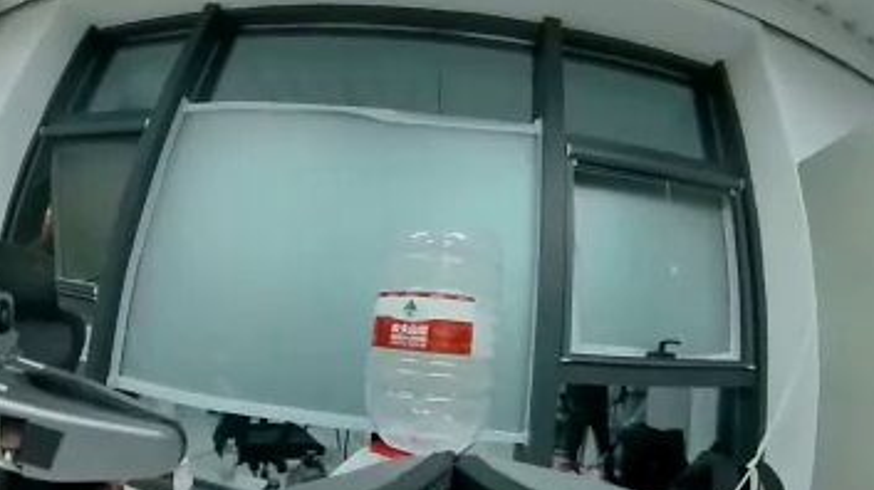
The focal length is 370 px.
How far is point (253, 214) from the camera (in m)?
1.32
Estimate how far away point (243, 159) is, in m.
1.36
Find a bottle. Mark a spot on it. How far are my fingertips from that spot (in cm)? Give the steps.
Where the fingertips would meet: at (431, 450), depth ≈ 10.7 cm
Bottle: at (437, 310), depth ≈ 60.1 cm
Forward = object depth − fingertip depth = 60.1 − 10.7 = 49.4 cm
Right of the fingertips ≈ -2.2 cm
Down from the fingertips ≈ 0.5 cm
Distance = √(forward² + right² + down²) = √(49.4² + (-2.2)² + 0.5²) = 49.5 cm
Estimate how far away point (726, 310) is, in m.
1.33
